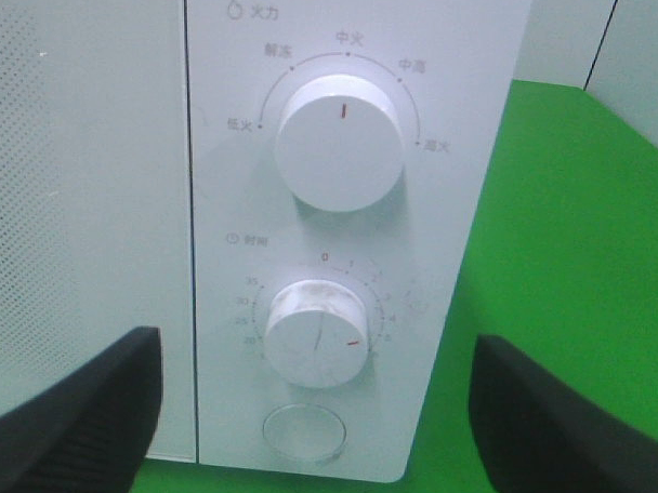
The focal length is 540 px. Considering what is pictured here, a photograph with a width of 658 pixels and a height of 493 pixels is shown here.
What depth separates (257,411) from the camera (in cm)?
22.6

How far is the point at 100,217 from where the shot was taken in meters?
0.18

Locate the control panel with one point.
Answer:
(441, 236)

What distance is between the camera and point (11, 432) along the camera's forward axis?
0.239ft

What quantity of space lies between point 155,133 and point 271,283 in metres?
0.06

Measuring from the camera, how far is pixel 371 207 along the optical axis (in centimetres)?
17.5

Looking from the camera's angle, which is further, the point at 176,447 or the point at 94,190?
the point at 176,447

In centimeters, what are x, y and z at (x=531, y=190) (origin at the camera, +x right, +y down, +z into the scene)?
(20.9, -5.8, 56.1)

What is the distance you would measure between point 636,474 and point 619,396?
0.30 meters

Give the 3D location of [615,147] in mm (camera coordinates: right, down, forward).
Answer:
(363, -126, 693)

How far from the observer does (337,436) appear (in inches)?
9.18

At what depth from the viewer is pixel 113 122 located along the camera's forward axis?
0.16m

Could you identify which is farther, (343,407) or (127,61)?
(343,407)

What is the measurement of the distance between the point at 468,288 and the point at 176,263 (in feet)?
0.89

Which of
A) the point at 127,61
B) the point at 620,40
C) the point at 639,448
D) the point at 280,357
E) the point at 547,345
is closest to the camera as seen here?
the point at 639,448

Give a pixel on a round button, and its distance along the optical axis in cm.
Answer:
(302, 432), 23.2 cm

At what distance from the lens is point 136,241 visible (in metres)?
0.18

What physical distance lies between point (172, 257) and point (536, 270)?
1.088 ft

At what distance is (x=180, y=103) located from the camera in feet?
0.52
